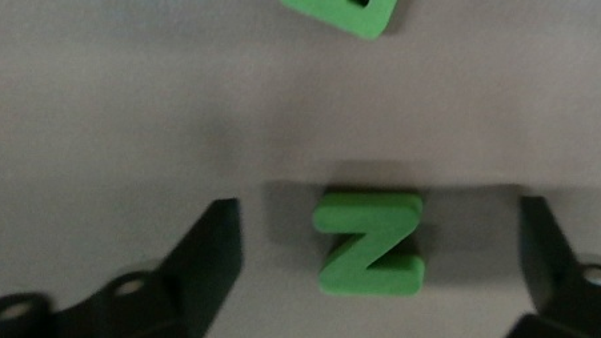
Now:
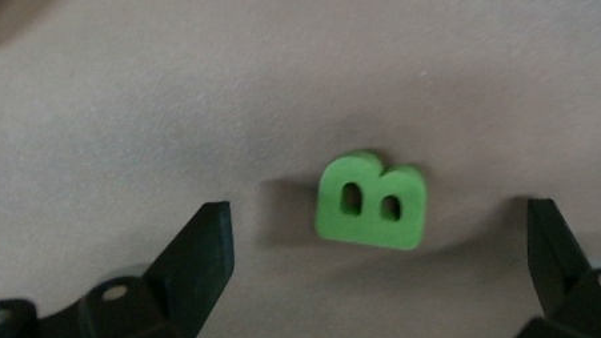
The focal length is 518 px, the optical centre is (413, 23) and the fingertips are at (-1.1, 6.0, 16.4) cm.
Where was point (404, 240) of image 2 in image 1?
[365, 27]
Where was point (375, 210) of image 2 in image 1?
out of view
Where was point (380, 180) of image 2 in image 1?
out of view
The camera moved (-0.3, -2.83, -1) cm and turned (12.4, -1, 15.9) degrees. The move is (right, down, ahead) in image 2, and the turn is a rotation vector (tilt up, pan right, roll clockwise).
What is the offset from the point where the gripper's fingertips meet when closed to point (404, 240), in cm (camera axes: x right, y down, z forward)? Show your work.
Same point in image 1: (365, 27)
Lens distortion: small
Corrected for the turn = (365, 27) rotated by (-12.4, 1, -15.9) degrees = (392, 152)
Disparity in y = 152 - 240 = -88 px
Pixels from centre = 152 - 23 = 129 px
Depth = (focal length × move down - pixels from centre × move ahead) / disparity = (518 × (-2.83) - 129 × (-1)) / (-88) = (-1465.94 - (-129)) / (-88) = -1336.94 / (-88) = 15.2 cm
Right of the camera = (x - centre x) × depth / focal length = (404 - 413) × 15.2 / 518 = -0.3 cm
Down from the camera = (y - centre y) × depth / focal length = (240 - 23) × 15.2 / 518 = 6.4 cm
From the fingertips = (right, down, depth) - fingertips = (-0.3, 6.4, 15.2) - (-1.1, 6.0, 16.4) = (0.8, 0.4, -1.2) cm
Between the fingers? yes
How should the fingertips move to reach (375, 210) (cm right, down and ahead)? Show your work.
Same point in image 1: out of view, so can't triangulate
Estimated depth ≈ 15.1 cm
Right of the camera = (x - centre x) × depth / focal length = (375 - 413) × 15.1 / 518 = -1.1 cm
Down from the camera = (y - centre y) × depth / focal length = (210 - 23) × 15.1 / 518 = 5.5 cm
From the fingertips = (right, down, depth) - fingertips = (-1.1, 5.5, 15.1) - (-1.1, 6.0, 16.4) = (0.0, -0.5, -1.3) cm
Between the fingers? yes
